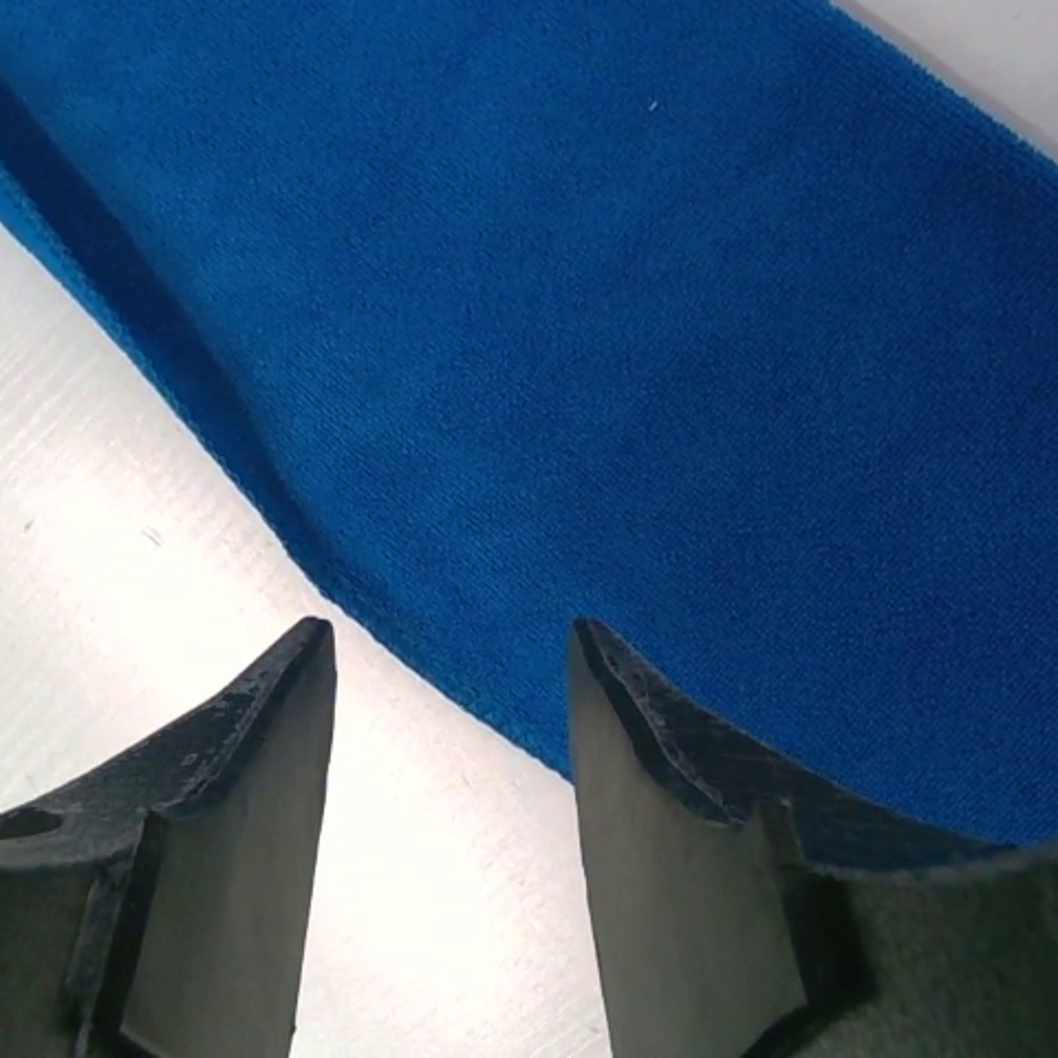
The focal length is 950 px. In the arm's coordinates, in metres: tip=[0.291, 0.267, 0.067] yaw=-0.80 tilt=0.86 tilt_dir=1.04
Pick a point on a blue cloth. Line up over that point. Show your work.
Blue cloth: pixel (635, 325)
Going straight down, the gripper lands at: (524, 593)
Error right in the image ≈ 0.023 m
Error up in the image ≈ 0.053 m
Image right, in the arm's axes = (cos(yaw), sin(yaw)) = (cos(-0.80), sin(-0.80)) = (0.697, -0.717)
Image up, in the arm's axes = (-sin(yaw), cos(yaw)) = (0.717, 0.697)
Move = error right × image right + error up × image up = 0.023 × (0.697, -0.717) + 0.053 × (0.717, 0.697) = (0.054, 0.020) m
Target = tip + move = (0.291, 0.267) + (0.054, 0.020) = (0.345, 0.287) m
Distance to move = √(0.054² + 0.020²) = 0.058 m
Lined up before the move (within 0.02 m)? 0.058 ≥ 0.02, so no
